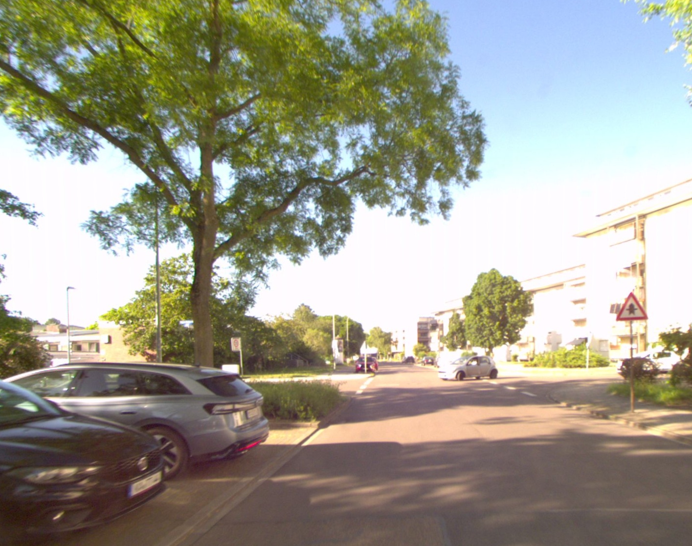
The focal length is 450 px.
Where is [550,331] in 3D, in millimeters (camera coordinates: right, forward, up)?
(33022, 66918, -9046)

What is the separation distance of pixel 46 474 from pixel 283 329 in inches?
1639

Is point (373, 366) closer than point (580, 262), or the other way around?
point (373, 366)

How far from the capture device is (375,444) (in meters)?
8.29

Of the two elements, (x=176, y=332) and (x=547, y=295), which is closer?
(x=176, y=332)

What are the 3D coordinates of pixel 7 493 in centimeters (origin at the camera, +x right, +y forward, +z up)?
(-244, 337, -162)

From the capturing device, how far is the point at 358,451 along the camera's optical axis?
24.9 ft

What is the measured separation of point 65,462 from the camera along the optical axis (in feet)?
12.6

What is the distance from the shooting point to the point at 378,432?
960 cm

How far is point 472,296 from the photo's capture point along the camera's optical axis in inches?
2143

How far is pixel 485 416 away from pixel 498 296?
134ft

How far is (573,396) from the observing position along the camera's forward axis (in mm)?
14886

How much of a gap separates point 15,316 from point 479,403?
1566 centimetres

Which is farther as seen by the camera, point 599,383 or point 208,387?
point 599,383

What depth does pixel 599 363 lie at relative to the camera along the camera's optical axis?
31.4 m

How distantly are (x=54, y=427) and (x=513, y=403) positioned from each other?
1269 cm

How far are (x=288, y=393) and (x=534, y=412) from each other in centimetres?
719

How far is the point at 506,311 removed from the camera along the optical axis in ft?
182

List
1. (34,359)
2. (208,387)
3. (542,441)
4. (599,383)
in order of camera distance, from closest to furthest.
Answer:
(208,387), (542,441), (599,383), (34,359)

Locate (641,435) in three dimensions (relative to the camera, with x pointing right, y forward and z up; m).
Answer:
(6.06, 7.91, -3.22)

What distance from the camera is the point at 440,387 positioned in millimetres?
20949

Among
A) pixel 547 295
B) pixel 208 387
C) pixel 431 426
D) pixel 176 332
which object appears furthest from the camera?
pixel 547 295

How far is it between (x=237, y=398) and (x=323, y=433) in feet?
13.4
